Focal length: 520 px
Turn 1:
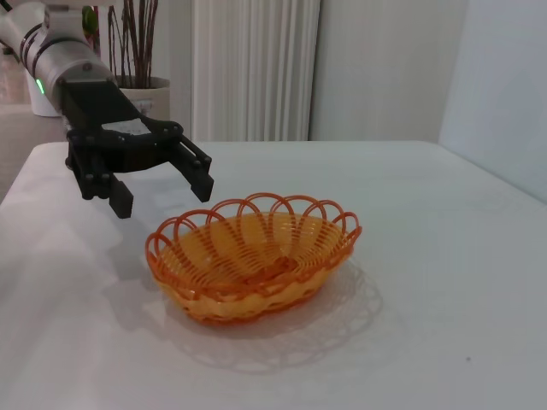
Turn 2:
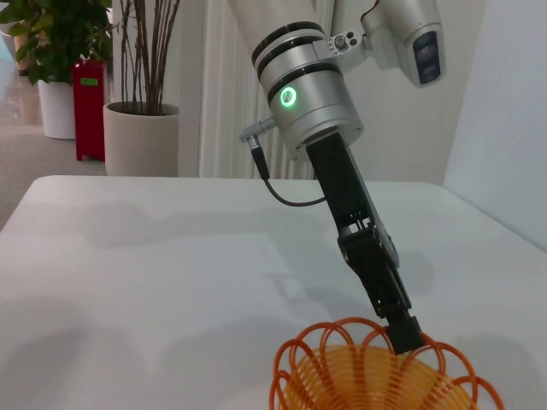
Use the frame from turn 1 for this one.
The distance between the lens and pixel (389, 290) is 41.0 cm.
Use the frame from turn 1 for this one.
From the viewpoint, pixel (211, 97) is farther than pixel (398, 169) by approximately 141.4 cm.
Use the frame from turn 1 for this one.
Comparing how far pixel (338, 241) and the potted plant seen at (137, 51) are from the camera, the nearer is pixel (338, 241).
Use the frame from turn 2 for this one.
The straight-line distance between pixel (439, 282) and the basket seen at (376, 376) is 19.7 cm.
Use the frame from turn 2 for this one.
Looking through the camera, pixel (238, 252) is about 53.3 cm away.
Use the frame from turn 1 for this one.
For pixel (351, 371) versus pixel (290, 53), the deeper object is pixel (290, 53).
